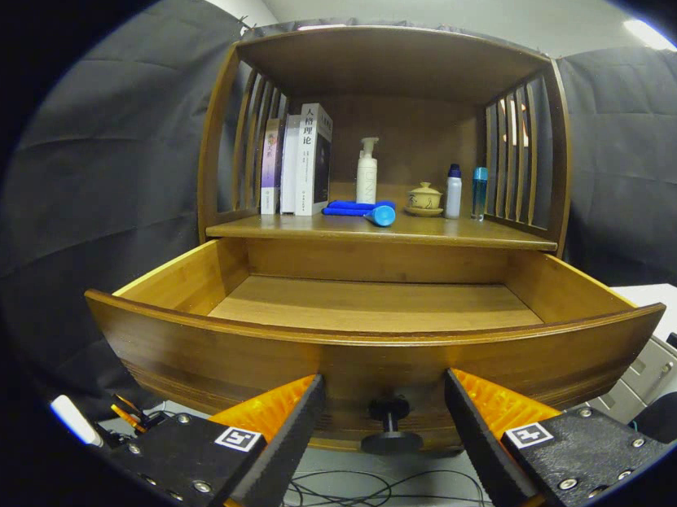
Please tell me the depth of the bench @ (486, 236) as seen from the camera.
It's roughly 13.0 inches from the lens.

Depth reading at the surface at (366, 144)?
It's about 20.9 inches away.

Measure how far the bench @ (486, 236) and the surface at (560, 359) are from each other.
9.9 inches or so.

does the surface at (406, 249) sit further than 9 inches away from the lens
yes

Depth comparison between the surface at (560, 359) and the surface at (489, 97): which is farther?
It would be the surface at (489, 97).

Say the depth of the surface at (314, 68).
It's roughly 16.8 inches from the lens.

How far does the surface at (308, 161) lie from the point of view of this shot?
Its depth is about 19.2 inches.

